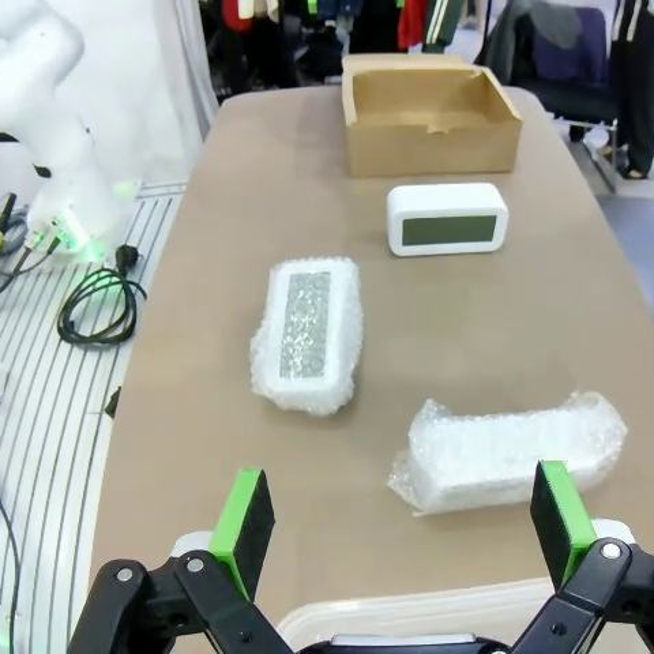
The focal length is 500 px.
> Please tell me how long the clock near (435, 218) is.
13.7 centimetres
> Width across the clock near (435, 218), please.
8.3 centimetres
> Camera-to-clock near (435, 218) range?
53.8 centimetres
